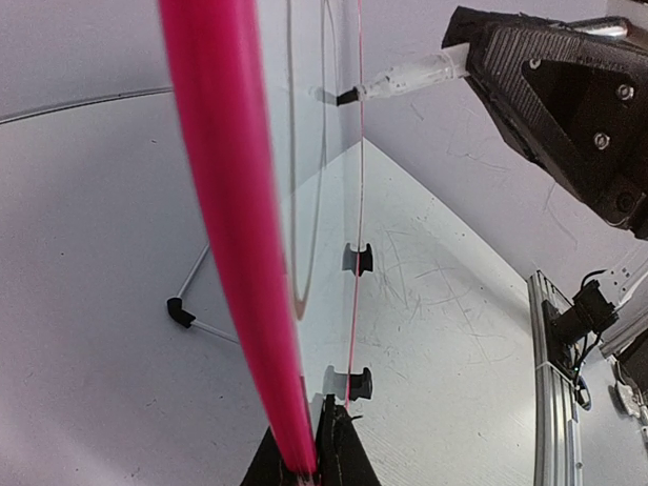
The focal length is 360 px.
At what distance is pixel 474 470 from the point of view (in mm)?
287

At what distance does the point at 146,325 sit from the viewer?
0.760 feet

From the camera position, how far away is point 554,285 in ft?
2.37

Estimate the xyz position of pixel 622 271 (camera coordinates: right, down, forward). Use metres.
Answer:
(0.472, 0.048, 0.430)

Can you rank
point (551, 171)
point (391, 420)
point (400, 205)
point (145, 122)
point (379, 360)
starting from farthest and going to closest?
1. point (400, 205)
2. point (145, 122)
3. point (379, 360)
4. point (391, 420)
5. point (551, 171)

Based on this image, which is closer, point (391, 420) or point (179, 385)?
point (179, 385)

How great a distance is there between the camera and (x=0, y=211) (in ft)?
0.68

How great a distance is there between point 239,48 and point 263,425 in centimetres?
25.0

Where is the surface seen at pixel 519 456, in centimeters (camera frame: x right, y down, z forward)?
(23.1, 25.1, 32.9)

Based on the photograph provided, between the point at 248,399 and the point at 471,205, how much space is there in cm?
65.5

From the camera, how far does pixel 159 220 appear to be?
0.997 feet

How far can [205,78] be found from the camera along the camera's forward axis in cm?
3.0

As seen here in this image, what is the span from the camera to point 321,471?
6.7 cm

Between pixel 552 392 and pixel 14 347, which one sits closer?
pixel 14 347

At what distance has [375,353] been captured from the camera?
0.33m

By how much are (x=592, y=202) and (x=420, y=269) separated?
37.8 cm

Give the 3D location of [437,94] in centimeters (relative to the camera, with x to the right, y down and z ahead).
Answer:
(23.6, -30.6, 67.3)

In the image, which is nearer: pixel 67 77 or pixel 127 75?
pixel 67 77

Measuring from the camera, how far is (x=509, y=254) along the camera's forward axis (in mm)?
741

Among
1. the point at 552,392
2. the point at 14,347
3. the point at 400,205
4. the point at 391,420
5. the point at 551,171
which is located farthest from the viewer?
the point at 400,205

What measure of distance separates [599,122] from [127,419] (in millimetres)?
282

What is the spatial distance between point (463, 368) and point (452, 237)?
0.30 metres

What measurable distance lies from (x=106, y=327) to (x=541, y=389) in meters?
0.56
